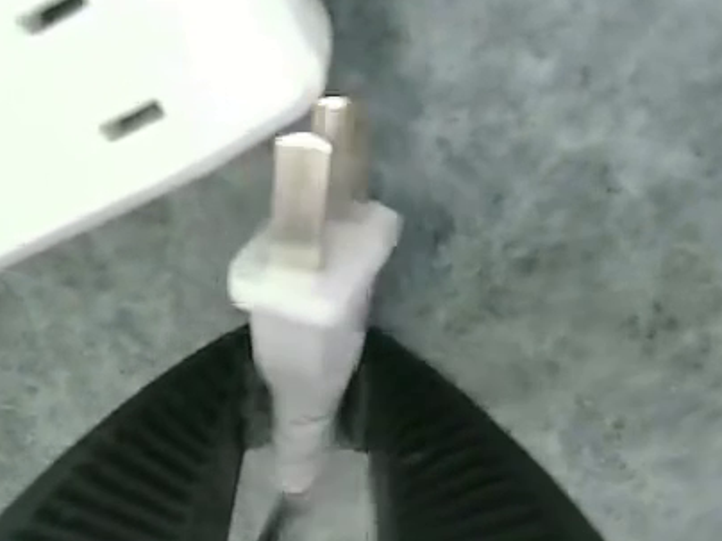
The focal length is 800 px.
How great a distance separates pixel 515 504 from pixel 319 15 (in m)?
0.058

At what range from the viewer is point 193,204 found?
10.5 centimetres

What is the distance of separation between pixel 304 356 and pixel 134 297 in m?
0.030

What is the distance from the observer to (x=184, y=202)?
0.343 feet

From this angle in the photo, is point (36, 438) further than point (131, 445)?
Yes

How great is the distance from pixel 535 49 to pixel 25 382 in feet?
0.297

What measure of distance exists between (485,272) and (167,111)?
50 mm

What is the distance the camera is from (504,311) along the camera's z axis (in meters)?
0.112

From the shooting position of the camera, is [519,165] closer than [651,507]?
Yes

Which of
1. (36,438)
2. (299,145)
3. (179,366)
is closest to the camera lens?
(299,145)

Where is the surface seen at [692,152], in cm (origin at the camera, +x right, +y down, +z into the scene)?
(3.9, -1.4, 9.5)

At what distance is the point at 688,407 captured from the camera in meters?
0.120

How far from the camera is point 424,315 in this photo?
0.113m

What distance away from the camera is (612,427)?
0.407 feet

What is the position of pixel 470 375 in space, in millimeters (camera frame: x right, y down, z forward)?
(16, 15, 120)

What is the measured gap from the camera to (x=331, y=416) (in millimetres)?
114

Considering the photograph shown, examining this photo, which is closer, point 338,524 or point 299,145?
point 299,145

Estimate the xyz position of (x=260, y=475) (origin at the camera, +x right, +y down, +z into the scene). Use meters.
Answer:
(-0.017, 0.034, 0.135)

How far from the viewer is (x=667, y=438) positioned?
12.4 cm

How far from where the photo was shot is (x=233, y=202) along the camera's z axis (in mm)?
104

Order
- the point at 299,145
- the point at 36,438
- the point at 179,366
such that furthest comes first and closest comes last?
the point at 36,438 > the point at 179,366 > the point at 299,145

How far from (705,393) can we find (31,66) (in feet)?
0.324

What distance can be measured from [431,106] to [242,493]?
0.077 metres
